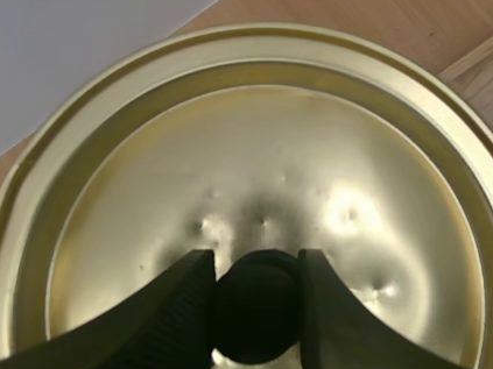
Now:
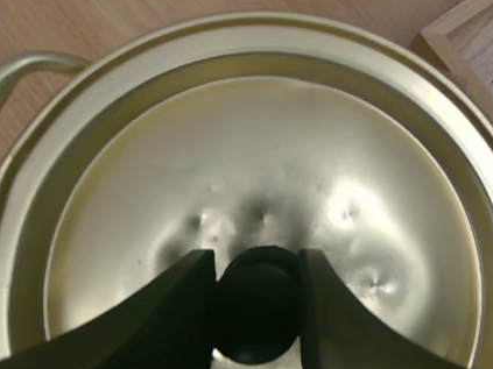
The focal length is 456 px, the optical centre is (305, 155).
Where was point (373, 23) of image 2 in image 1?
hidden
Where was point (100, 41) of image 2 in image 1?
hidden
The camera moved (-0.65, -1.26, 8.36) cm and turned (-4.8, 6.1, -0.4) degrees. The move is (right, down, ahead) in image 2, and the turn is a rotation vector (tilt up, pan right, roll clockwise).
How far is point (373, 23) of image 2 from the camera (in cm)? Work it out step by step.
Same point in image 1: hidden, so can't triangulate
Depth ~ 22.1 cm
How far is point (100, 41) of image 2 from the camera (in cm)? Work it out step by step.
Same point in image 1: hidden, so can't triangulate
Depth ~ 22.3 cm
